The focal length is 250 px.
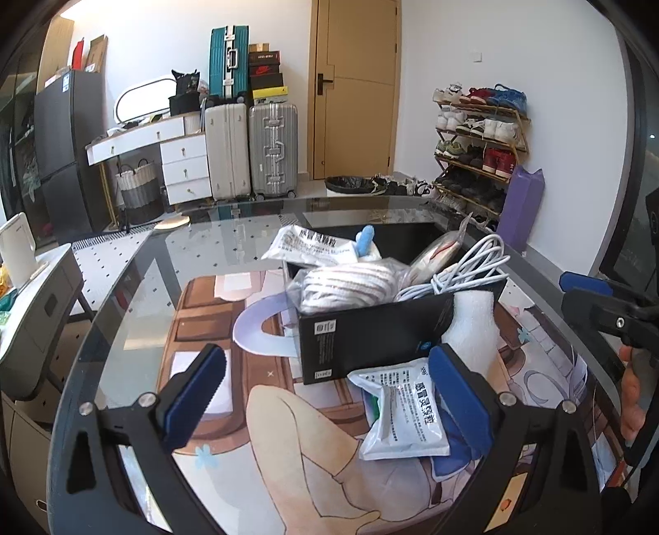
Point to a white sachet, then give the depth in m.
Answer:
[309, 245], 0.215 m

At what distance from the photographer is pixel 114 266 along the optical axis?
1.072 metres

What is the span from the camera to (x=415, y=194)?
1.977m

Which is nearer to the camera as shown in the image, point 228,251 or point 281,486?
point 281,486

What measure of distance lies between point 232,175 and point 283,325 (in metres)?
1.739

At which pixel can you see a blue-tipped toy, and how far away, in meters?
(365, 239), 0.234 meters

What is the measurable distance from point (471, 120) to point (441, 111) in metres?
0.278

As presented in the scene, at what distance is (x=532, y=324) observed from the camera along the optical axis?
0.771 feet

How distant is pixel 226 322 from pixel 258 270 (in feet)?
0.319

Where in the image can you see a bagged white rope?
[346,284]

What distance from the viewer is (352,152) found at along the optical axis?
2345 millimetres

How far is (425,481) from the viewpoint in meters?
0.116

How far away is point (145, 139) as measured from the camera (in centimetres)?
124.2

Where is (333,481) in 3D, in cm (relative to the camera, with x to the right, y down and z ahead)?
(0.4, 13.2, 12.1)

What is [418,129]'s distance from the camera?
203.8 cm

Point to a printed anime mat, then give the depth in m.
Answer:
(231, 321), 0.236 m

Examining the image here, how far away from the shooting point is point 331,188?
1198mm

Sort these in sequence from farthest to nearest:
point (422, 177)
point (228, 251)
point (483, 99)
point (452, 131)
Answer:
1. point (422, 177)
2. point (452, 131)
3. point (483, 99)
4. point (228, 251)

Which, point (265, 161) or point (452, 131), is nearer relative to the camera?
point (452, 131)

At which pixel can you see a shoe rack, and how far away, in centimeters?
(478, 136), 118.8 centimeters

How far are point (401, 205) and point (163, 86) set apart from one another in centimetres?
217.2

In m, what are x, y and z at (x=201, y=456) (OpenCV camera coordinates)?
(-0.087, 0.126, 0.124)

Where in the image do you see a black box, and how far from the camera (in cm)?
[371, 338], 16.7 cm
